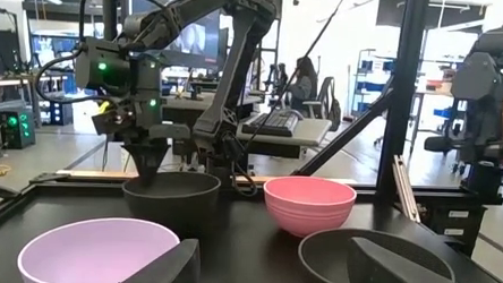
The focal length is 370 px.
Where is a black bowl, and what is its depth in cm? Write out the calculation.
Position in the image: (175, 203)
Endpoints: (127, 204), (215, 204)
Size in pixels = 215 - 127 = 88 px
Physical size: about 13.3 cm
Distance = focal length * physical size / size in pixels = 370 * 13.3 / 88 = 55.9 cm
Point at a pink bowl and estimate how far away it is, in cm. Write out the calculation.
Position in the image: (315, 216)
Endpoints: (267, 206), (351, 206)
Size in pixels = 351 - 267 = 84 px
Physical size: about 12.8 cm
Distance = focal length * physical size / size in pixels = 370 * 12.8 / 84 = 56.4 cm
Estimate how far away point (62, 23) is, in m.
5.070
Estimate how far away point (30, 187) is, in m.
0.714
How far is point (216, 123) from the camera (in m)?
0.718
